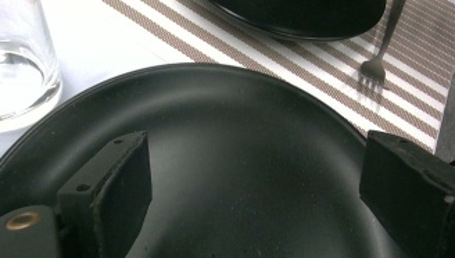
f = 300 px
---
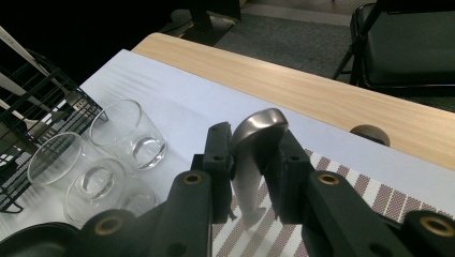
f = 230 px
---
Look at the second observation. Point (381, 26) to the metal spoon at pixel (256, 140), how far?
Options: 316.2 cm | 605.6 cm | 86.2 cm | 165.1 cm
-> 86.2 cm
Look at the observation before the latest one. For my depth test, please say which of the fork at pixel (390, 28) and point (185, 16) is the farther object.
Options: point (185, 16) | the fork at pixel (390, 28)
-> the fork at pixel (390, 28)
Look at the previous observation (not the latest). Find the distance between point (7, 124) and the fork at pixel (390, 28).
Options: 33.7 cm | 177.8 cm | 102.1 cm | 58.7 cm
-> 33.7 cm
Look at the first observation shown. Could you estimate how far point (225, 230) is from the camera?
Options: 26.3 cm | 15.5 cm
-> 15.5 cm
